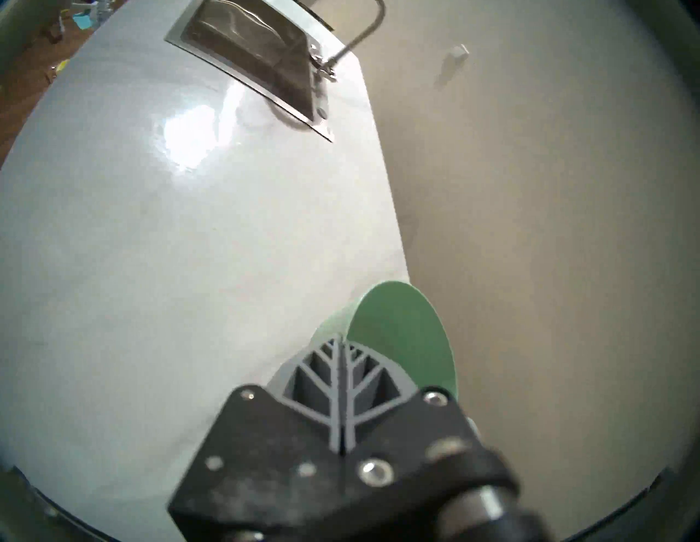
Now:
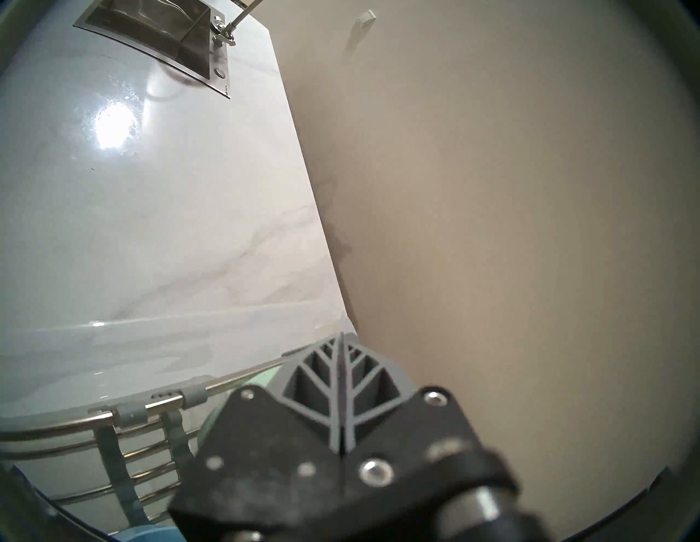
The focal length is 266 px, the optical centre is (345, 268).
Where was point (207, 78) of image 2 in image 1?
[310, 119]
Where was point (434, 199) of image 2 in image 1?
[524, 254]
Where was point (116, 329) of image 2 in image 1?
hidden
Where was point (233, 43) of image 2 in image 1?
[334, 79]
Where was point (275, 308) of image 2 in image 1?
hidden
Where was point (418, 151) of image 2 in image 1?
[510, 201]
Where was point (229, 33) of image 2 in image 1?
[330, 68]
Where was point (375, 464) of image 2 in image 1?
on the gripper
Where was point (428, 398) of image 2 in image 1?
on the gripper
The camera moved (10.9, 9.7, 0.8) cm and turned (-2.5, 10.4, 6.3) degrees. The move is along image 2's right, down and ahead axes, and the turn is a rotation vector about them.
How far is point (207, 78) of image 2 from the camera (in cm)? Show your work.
Match in image 1: (310, 119)
Lens distortion: too large to triangulate
Depth ≈ 59.8 cm
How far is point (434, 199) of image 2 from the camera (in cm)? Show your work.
Match in image 1: (524, 254)
Lens distortion: too large to triangulate
Depth ≈ 87.6 cm
